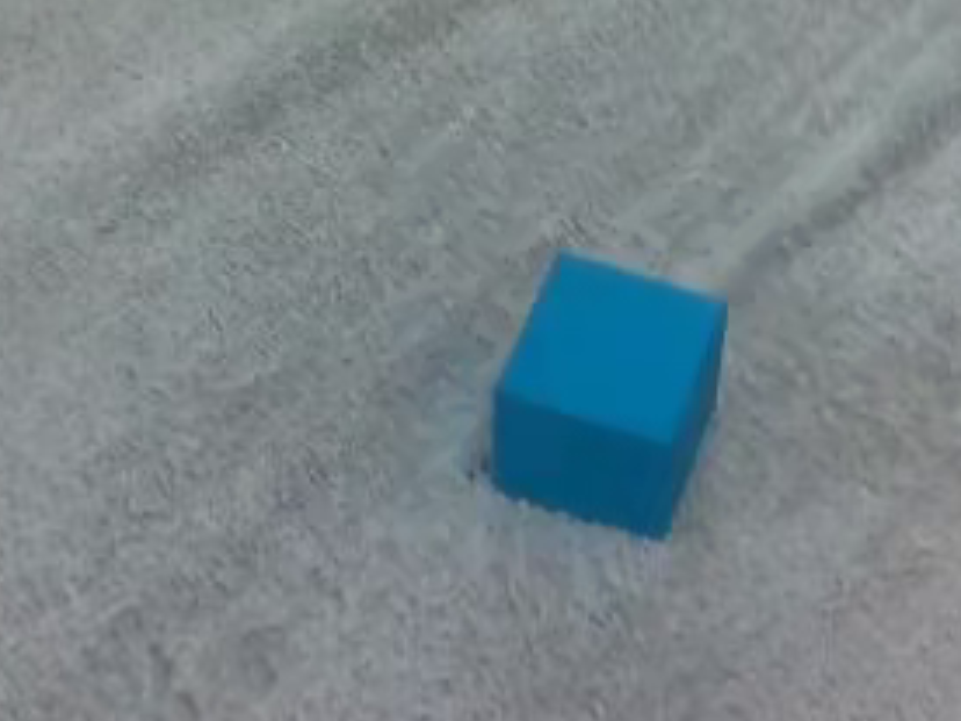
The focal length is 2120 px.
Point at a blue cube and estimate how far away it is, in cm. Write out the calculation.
Position in the image: (604, 402)
Endpoints: (567, 510), (646, 276)
Size in the image = sqrt((646 - 567)**2 + (510 - 276)**2) = 247 px
Actual size ~ 5.0 cm
Distance from the camera = focal length * actual size / size in the image = 2120 * 5.0 / 247 = 42.9 cm
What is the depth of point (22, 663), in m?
0.409
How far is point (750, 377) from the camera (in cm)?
45.3
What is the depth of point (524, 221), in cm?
47.7
